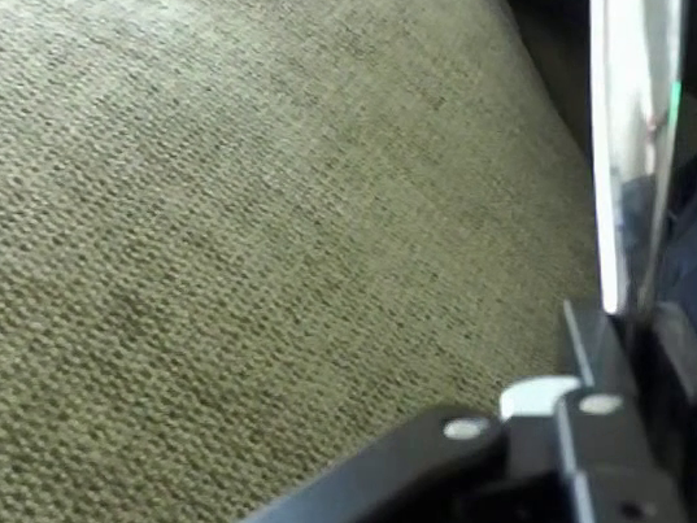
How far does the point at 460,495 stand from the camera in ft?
0.368

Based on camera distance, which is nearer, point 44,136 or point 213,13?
point 44,136

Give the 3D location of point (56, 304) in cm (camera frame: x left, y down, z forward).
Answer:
(6.8, 1.0, 23.1)

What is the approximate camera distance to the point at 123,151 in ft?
0.890

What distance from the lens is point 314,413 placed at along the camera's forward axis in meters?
0.246

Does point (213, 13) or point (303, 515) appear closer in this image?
point (303, 515)

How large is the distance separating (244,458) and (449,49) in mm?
233

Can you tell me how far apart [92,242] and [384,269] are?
0.090 m

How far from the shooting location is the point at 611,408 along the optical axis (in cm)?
12.3

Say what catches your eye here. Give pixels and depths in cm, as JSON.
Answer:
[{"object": "shiny spoon", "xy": [640, 55], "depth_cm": 14.9}]

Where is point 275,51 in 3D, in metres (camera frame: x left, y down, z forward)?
(0.025, -0.074, 0.341)

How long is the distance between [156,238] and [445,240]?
4.34 inches

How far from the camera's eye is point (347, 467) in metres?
0.113

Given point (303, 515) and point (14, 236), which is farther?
point (14, 236)

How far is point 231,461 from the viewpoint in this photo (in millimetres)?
227

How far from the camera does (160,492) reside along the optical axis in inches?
8.47

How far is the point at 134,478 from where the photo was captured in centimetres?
21.4

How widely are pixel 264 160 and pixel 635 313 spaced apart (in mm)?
163
